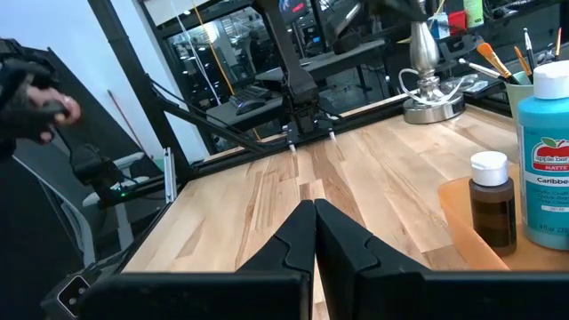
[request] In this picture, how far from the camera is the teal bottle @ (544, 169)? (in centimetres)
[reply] 23.3 centimetres
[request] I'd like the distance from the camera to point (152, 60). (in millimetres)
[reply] 3124 millimetres
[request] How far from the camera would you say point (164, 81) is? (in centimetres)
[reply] 319.5 centimetres
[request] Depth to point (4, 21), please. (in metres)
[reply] 2.813 metres
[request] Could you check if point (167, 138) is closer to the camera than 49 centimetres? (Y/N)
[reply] N
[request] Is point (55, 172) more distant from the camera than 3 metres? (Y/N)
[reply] N
